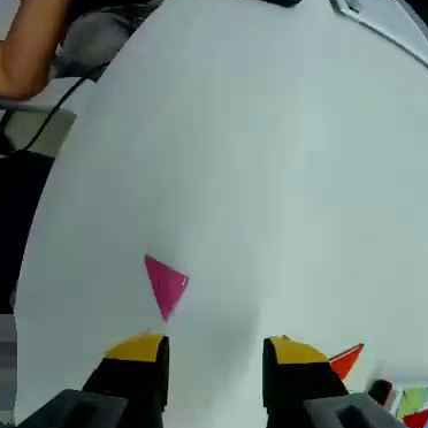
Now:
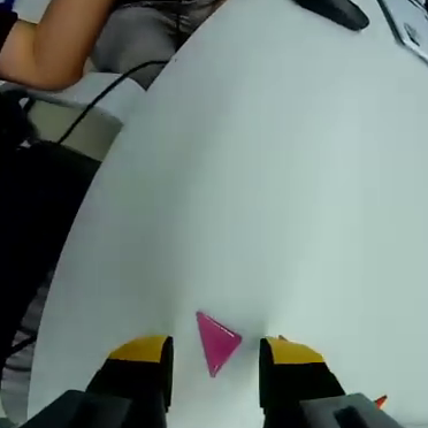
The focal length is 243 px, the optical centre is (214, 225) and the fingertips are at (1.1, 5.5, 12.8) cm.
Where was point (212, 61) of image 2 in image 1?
[152, 53]
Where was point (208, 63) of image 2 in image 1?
[149, 56]
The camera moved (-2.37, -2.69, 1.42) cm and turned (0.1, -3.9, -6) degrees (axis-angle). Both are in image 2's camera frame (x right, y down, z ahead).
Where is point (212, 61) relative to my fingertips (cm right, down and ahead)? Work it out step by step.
In image 1: (152, 53)
Lens distortion: too large to triangulate
Estimated depth ≈ 15.8 cm
Right of the camera ≈ -0.2 cm
Down from the camera ≈ -12.8 cm
Offset = (right, down, depth) - fingertips = (-0.2, -12.8, 15.8) - (1.1, 5.5, 12.8) = (-1.3, -18.3, 3.0) cm
Between the fingers? no
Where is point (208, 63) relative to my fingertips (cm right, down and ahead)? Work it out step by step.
In image 1: (149, 56)
Lens distortion: too large to triangulate
Estimated depth ≈ 15.7 cm
Right of the camera ≈ -0.5 cm
Down from the camera ≈ -12.5 cm
Offset = (right, down, depth) - fingertips = (-0.5, -12.5, 15.7) - (1.1, 5.5, 12.8) = (-1.6, -18.0, 2.9) cm
Between the fingers? no
